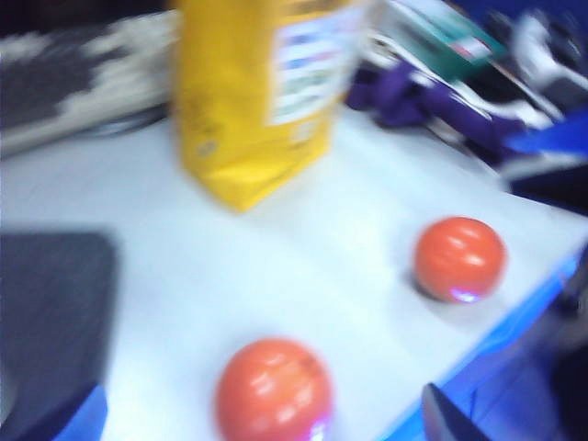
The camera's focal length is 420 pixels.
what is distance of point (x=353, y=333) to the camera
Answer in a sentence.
From the lens, point (x=353, y=333) is about 34.7 cm away.
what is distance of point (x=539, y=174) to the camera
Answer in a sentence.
From the lens, point (x=539, y=174) is about 28.6 cm away.
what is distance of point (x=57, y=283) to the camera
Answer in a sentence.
From the lens, point (x=57, y=283) is about 31.5 cm away.
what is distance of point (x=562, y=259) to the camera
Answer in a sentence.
From the lens, point (x=562, y=259) is about 43.5 cm away.
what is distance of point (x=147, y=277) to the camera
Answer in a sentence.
From the lens, point (x=147, y=277) is about 35.6 cm away.
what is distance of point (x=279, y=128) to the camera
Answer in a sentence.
From the lens, point (x=279, y=128) is about 35.1 cm away.
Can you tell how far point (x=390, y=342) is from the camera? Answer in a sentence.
From where the picture was taken, point (x=390, y=342) is about 34.6 cm away.
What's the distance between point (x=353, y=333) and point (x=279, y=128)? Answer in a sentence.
Measured point to point, point (x=353, y=333) and point (x=279, y=128) are 18.2 cm apart.
